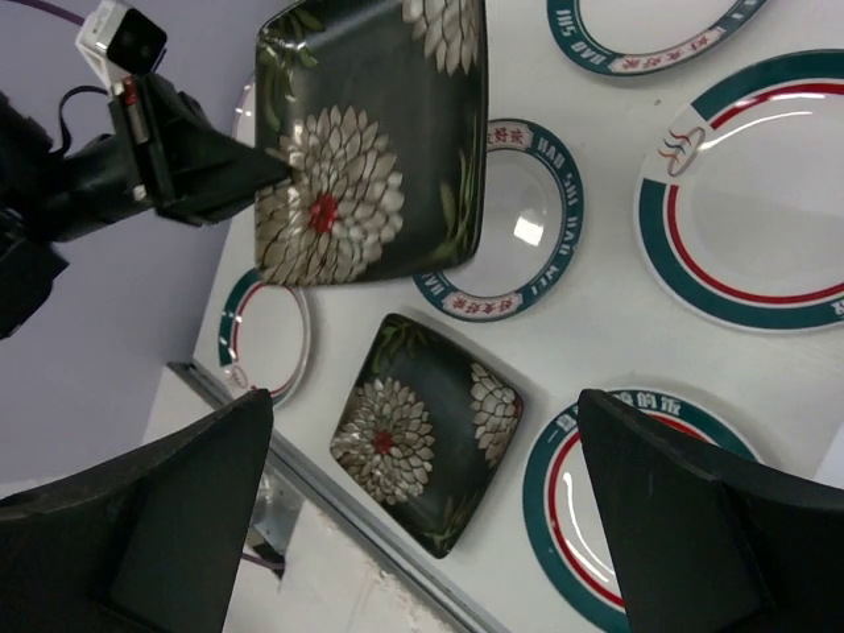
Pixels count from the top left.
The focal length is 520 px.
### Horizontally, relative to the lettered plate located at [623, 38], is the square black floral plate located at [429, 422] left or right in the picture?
left

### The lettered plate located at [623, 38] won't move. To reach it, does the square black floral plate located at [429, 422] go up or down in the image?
up

